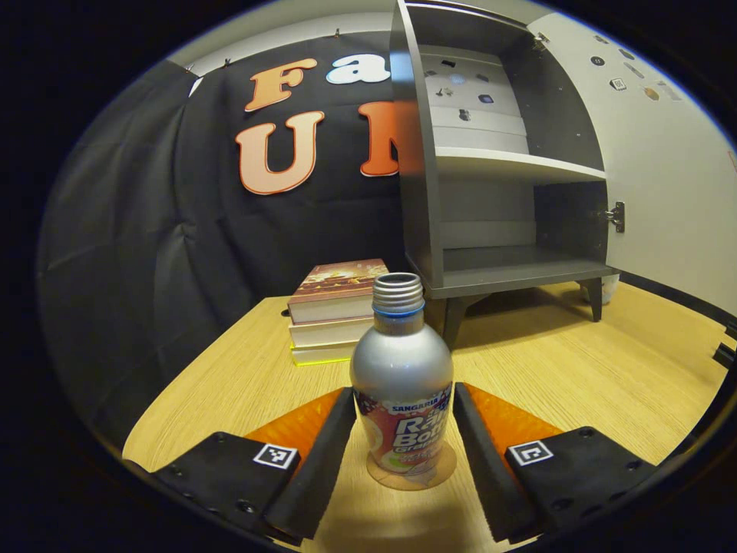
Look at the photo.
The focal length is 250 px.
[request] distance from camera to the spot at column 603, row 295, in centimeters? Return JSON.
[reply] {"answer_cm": 35.3}
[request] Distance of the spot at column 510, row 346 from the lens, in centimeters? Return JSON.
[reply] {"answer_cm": 33.0}
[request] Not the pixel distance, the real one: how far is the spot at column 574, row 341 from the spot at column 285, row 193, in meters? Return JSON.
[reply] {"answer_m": 0.862}
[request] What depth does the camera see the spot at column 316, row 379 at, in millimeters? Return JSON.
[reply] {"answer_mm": 335}
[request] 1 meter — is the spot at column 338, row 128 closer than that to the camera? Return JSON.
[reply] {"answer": true}
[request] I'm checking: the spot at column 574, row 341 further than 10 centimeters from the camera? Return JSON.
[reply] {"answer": true}
